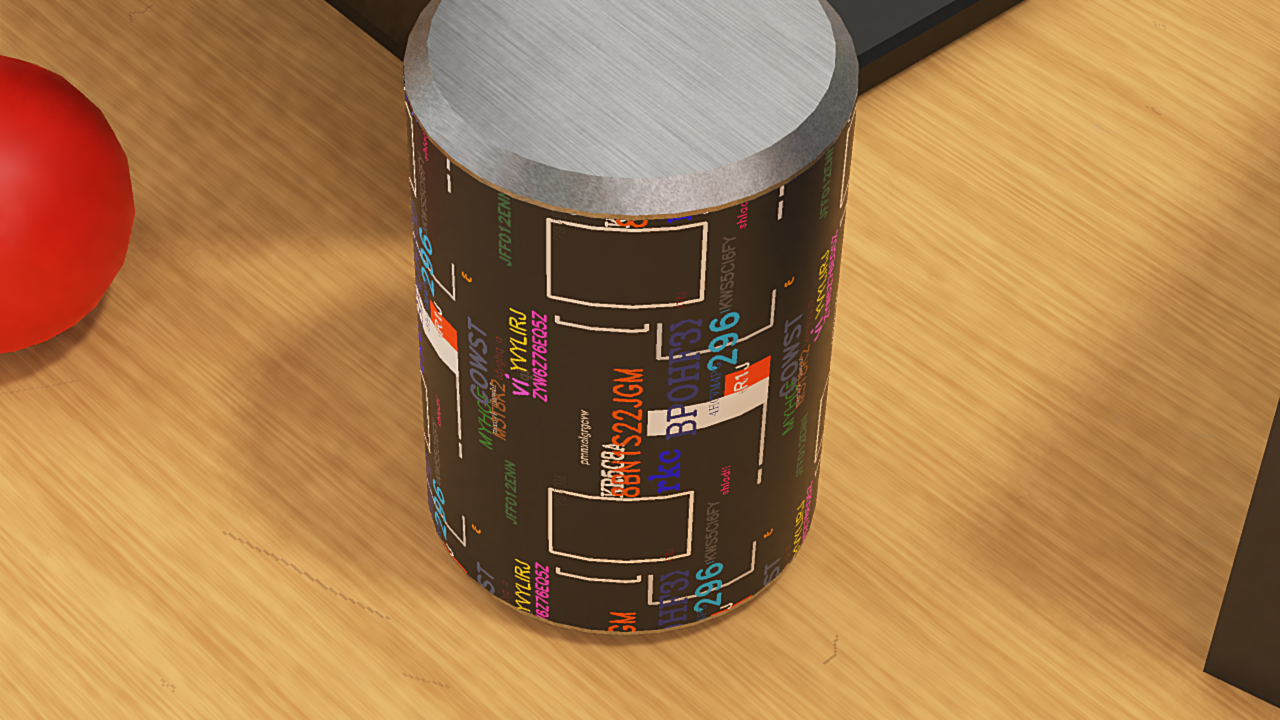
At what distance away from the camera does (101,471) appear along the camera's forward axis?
0.502 metres

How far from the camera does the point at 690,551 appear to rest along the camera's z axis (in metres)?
0.458

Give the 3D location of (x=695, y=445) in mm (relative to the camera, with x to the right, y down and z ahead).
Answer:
(9, 14, 438)

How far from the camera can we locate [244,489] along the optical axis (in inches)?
19.67

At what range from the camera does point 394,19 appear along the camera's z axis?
0.569m

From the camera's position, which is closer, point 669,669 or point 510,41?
point 510,41

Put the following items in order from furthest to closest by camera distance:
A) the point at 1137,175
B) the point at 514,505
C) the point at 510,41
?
the point at 1137,175, the point at 514,505, the point at 510,41

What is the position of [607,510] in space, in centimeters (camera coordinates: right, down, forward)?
(-0.6, 2.6, 44.7)

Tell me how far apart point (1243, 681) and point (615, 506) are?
0.119 m

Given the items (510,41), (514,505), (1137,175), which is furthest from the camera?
(1137,175)

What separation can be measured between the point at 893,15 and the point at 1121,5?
2.39 inches

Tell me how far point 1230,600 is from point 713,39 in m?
0.136

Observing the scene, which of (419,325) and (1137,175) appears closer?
(419,325)

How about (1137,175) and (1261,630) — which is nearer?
(1261,630)

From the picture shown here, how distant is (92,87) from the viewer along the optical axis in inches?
22.95

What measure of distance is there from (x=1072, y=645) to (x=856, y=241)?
0.113 meters

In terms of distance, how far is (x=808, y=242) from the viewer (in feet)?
1.384

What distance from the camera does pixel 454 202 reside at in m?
0.414

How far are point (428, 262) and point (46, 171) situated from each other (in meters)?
0.097

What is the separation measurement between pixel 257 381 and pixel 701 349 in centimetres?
13.0

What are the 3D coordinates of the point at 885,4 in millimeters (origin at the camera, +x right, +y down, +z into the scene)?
(55, -80, 590)

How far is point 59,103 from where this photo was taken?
19.71 inches

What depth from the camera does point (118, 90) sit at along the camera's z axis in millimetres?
582
